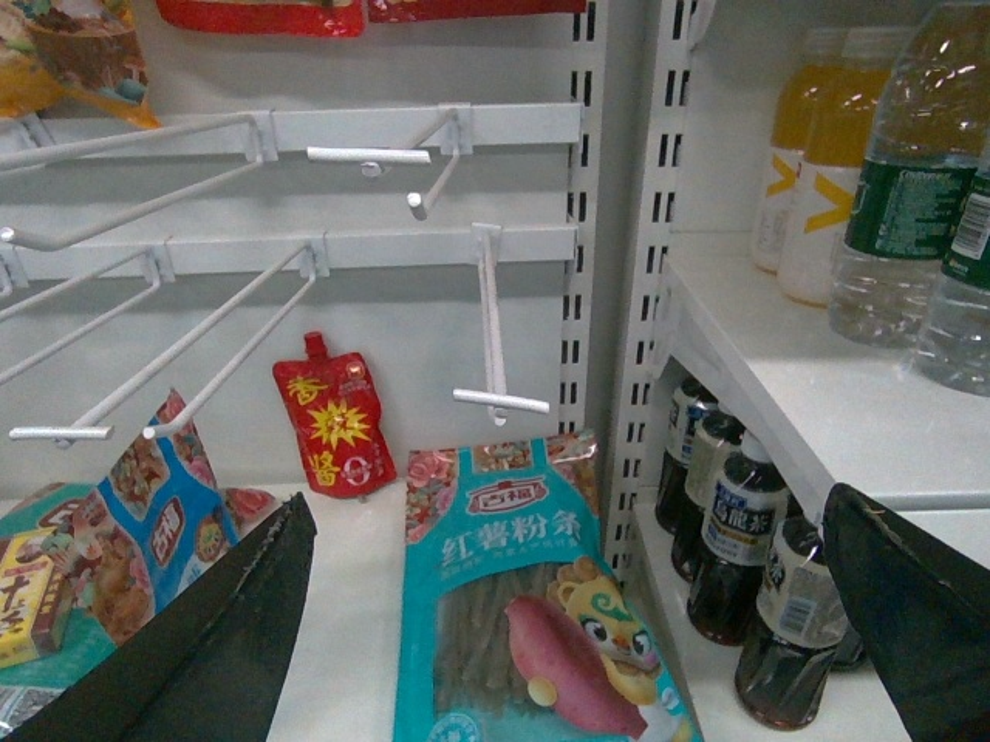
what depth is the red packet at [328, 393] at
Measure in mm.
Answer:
606 mm
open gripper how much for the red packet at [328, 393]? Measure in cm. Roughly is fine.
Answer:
9 cm
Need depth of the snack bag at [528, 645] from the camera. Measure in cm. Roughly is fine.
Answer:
43 cm
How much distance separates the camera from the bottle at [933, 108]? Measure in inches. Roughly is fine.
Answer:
13 in
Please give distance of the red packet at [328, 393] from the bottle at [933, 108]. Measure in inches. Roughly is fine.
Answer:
20 in
